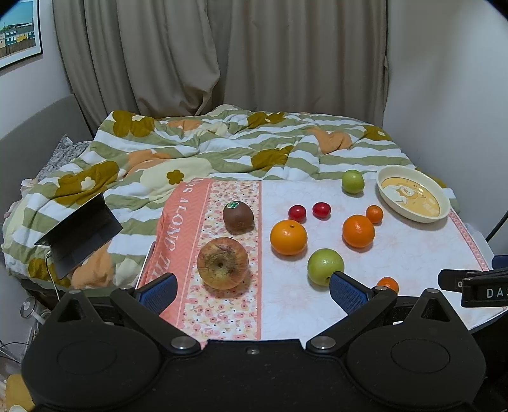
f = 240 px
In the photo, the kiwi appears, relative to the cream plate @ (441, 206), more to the left.
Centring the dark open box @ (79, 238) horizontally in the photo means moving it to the right.
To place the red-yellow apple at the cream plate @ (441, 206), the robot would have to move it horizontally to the right in the image.
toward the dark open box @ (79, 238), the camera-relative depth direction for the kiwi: farther
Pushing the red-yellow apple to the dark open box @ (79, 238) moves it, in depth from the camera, farther
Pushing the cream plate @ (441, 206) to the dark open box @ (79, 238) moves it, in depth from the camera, farther
